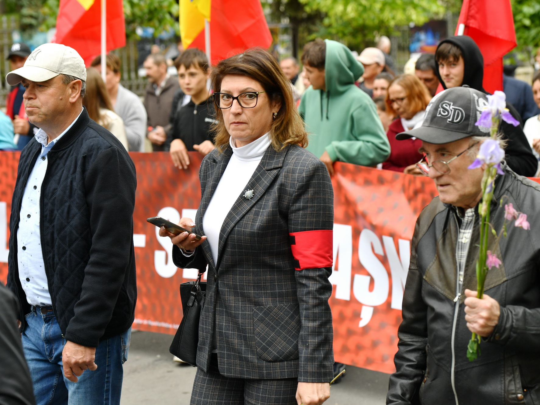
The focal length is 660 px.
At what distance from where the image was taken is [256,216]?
2.74m

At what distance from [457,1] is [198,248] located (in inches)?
973

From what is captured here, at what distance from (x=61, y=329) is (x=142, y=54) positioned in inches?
650

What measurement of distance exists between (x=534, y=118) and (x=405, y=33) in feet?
72.6

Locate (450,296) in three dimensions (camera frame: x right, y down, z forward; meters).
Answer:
(0.64, 0.33, 2.35)

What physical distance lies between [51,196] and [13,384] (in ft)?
5.64

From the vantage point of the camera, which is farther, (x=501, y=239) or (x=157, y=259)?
(x=157, y=259)

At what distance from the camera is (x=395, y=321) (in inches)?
188

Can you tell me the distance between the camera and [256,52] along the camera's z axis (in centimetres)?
285

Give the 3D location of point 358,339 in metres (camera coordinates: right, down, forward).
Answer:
(0.67, 1.04, 4.97)

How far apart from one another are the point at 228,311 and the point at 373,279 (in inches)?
89.5

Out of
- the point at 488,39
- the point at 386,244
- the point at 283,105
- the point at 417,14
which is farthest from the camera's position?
the point at 417,14

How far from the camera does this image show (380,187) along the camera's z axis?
487 cm

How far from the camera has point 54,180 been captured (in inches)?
121

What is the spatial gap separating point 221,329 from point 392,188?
2.35 metres

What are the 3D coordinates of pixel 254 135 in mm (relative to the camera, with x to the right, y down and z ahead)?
(-70, -293, 2882)

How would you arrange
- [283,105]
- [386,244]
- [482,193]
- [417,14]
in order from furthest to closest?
1. [417,14]
2. [386,244]
3. [283,105]
4. [482,193]

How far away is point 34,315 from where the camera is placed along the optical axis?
316 centimetres

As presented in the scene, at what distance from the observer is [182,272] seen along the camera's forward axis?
19.1 feet

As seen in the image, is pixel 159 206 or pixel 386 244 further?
pixel 159 206

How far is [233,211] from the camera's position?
2794 mm

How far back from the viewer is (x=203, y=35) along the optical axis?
7.70m

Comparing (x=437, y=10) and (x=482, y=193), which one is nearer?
(x=482, y=193)
